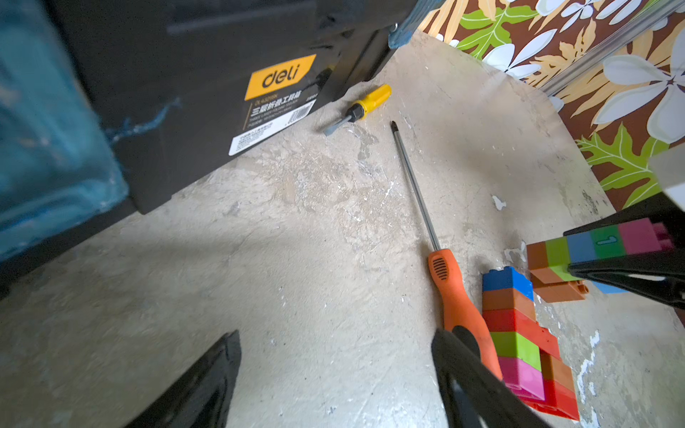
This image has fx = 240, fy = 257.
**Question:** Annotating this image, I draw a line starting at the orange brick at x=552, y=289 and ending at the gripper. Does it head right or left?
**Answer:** left

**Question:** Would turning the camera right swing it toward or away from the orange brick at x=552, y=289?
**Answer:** toward

